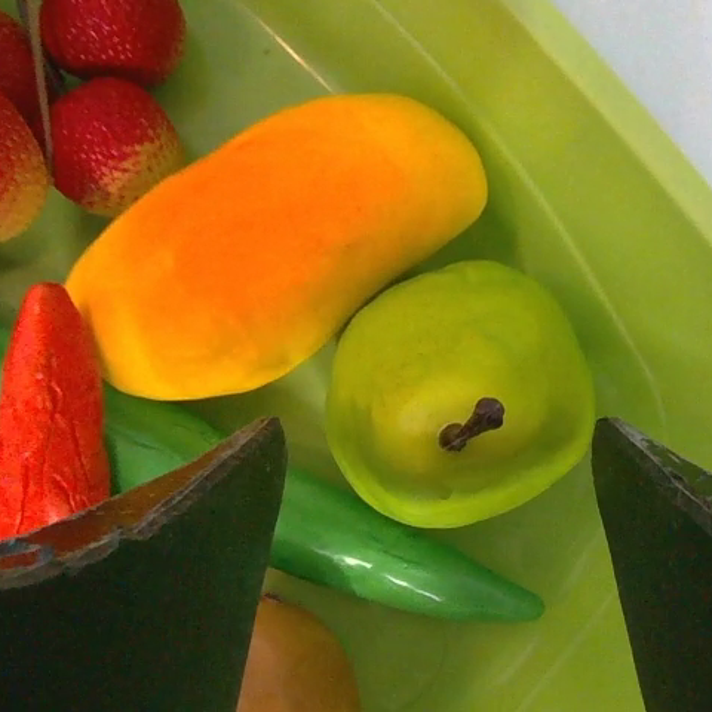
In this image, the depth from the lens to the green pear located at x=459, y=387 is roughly 0.146 meters.
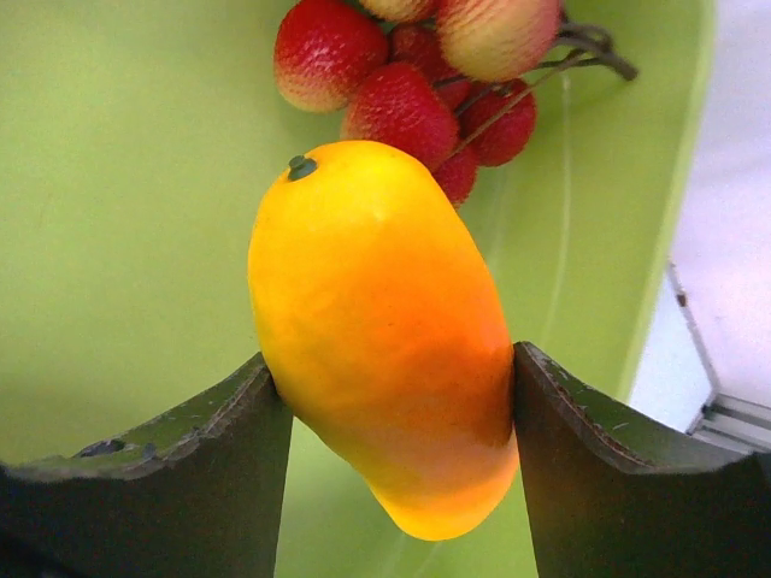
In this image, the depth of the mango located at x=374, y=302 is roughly 0.102 meters.
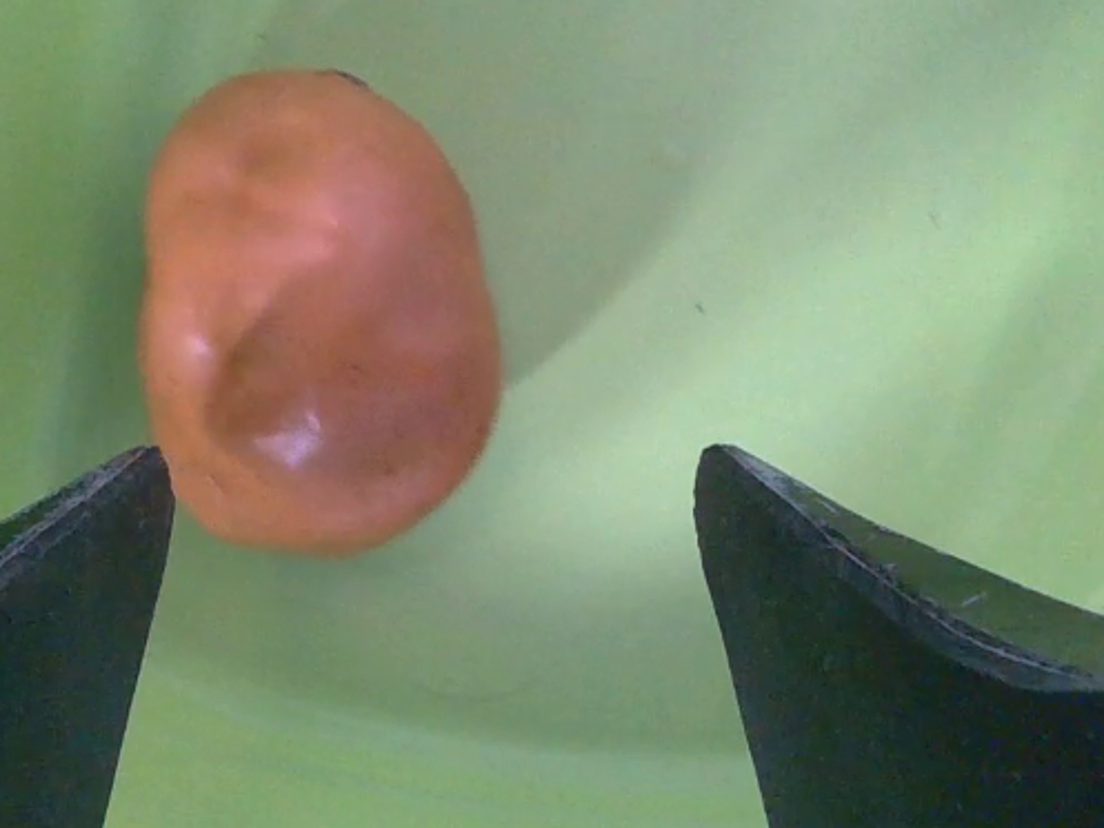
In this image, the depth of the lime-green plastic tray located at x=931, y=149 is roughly 0.216 meters.
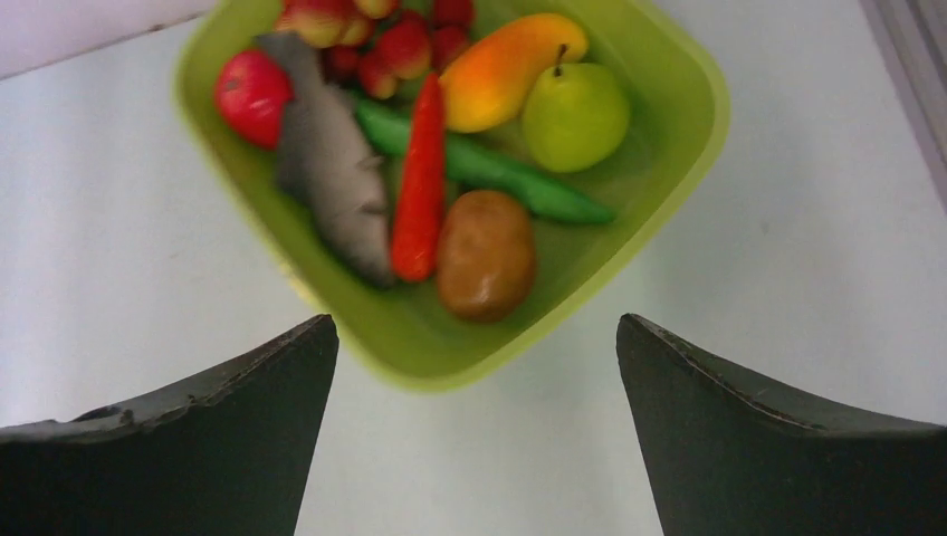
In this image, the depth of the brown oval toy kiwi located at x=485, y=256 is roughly 0.302 meters.
